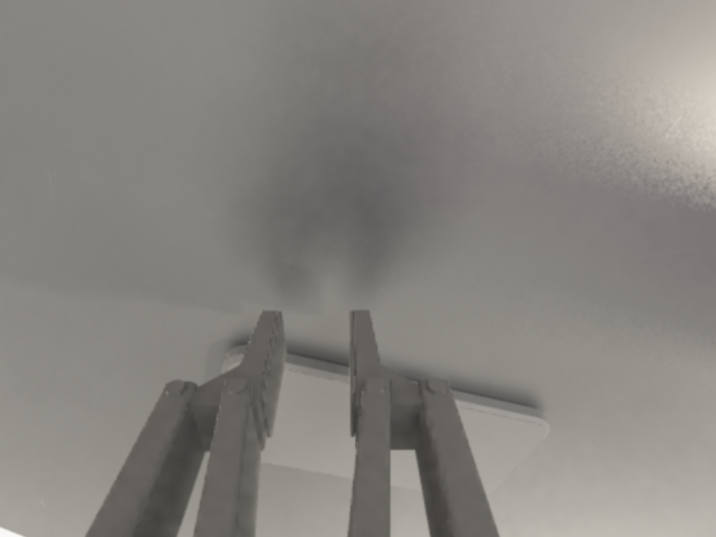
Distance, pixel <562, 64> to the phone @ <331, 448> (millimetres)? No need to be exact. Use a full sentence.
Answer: A straight line from pixel <562, 64> to the phone @ <331, 448> would be 166 millimetres long.
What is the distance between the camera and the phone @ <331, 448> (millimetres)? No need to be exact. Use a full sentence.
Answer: In this image, the depth of the phone @ <331, 448> is roughly 182 millimetres.
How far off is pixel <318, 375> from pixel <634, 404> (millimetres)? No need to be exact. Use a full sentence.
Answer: The segment joining pixel <634, 404> and pixel <318, 375> has a length of 137 millimetres.
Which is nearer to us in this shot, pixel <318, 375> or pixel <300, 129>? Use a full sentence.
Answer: Weighing pixel <318, 375> against pixel <300, 129> for camera distance, the nearer is pixel <300, 129>.
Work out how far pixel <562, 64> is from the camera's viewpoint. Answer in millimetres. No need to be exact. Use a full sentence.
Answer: In camera coordinates, pixel <562, 64> has a depth of 107 millimetres.
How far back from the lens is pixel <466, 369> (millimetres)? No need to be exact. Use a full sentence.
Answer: By my estimate, pixel <466, 369> is 166 millimetres from the camera.
